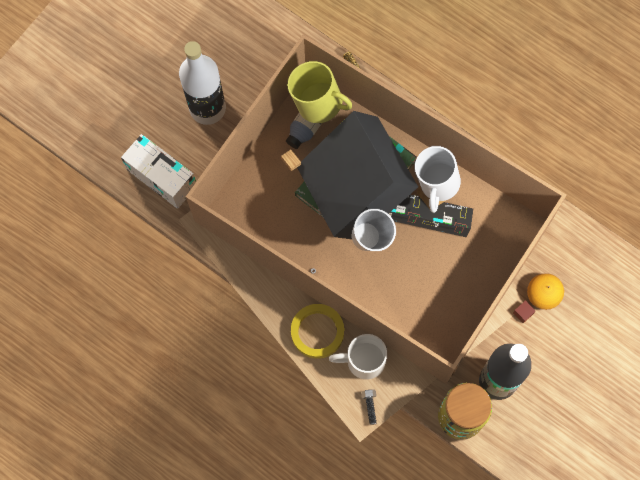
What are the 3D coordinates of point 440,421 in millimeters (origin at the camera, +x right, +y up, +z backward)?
(230, -347, -2524)

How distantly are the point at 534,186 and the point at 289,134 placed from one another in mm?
518

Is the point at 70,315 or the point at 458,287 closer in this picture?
the point at 458,287

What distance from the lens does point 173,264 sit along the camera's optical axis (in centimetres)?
360.3

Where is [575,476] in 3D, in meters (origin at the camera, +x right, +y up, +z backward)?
(0.489, -0.452, -2.528)

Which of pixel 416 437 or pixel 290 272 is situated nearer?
pixel 290 272

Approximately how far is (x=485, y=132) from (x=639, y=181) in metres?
0.445

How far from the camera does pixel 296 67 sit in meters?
2.664

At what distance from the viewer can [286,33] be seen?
2.777 meters

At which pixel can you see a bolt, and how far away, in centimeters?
(370,404), 255.0 centimeters

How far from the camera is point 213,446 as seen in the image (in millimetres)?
3471

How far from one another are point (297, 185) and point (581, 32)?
4.686ft

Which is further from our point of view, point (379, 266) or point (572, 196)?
point (572, 196)

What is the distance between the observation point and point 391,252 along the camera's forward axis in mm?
2644

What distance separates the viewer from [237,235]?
2530 mm

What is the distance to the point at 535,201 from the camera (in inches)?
102.64

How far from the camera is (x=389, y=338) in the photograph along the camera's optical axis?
2.518m

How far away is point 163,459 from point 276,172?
1099 mm

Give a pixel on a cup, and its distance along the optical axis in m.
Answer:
[373, 230], 2.528 m
